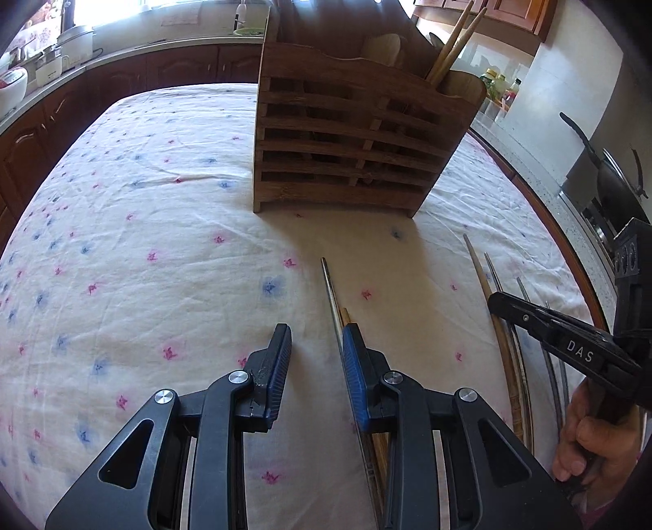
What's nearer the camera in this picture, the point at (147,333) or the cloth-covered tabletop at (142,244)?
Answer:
The point at (147,333).
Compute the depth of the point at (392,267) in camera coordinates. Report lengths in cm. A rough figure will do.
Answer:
17 cm.
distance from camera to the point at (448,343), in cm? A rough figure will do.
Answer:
15 cm.
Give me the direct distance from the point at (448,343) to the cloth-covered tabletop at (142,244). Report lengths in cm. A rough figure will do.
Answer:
21 cm.
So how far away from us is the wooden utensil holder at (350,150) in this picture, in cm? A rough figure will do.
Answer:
15 cm.
